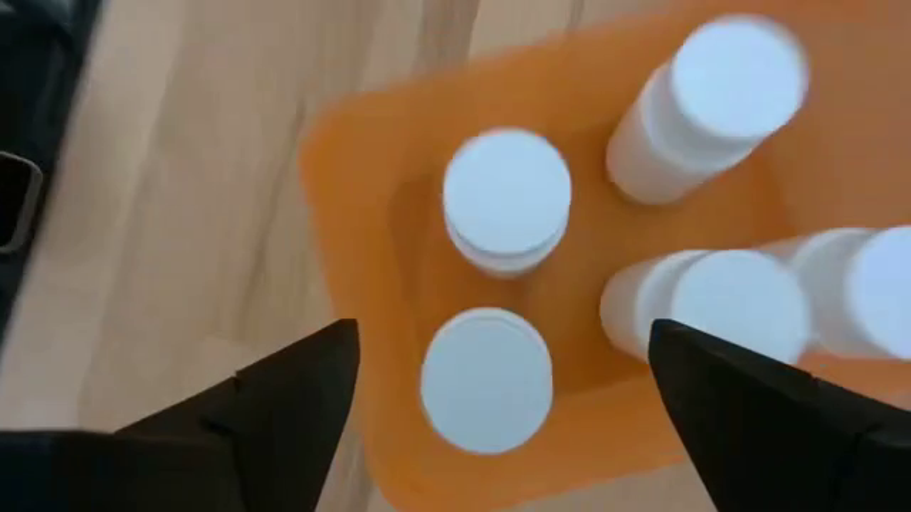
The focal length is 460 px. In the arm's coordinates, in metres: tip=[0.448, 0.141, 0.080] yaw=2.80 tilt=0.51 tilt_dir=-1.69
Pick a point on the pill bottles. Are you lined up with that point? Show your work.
Pill bottles: pixel (507, 192)
Where the gripper would land: (502, 335)
Offset right in the image: about 0.001 m
Offset up in the image: about 0.038 m
Image right, in the arm's axes = (cos(yaw), sin(yaw)) = (cos(2.80), sin(2.80)) = (-0.942, 0.335)
Image up, in the arm's axes = (-sin(yaw), cos(yaw)) = (-0.335, -0.942)
Move = offset right * image right + offset up * image up = 0.001 * (-0.942, 0.335) + 0.038 * (-0.335, -0.942) = (-0.014, -0.035) m
Goal = tip + move = (0.448, 0.141) + (-0.014, -0.035) = (0.434, 0.106) m
Distance to move = sqrt((-0.014)^2 + (-0.035)^2) = 0.038 m
Lined up (within 0.02 m)? 0.038 >= 0.02, so no
